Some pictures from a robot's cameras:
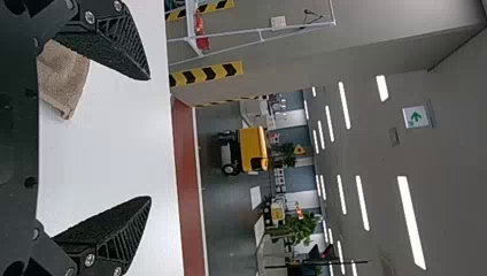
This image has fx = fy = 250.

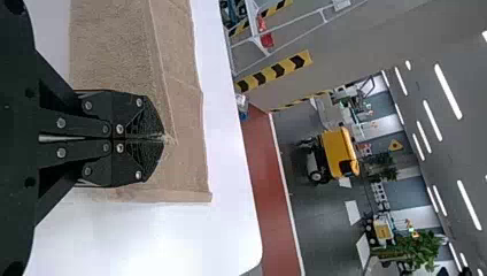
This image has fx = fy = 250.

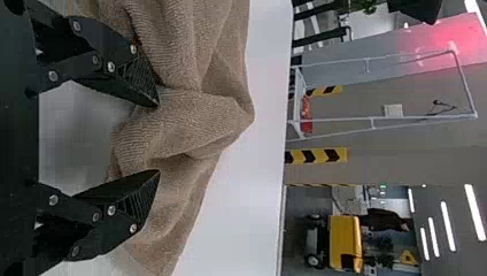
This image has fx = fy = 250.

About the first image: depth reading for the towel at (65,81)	0.32 meters.
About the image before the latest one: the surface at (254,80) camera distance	2.36 meters.
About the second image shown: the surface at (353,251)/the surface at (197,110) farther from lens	The surface at (353,251).
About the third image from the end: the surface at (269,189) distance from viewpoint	10.63 meters.
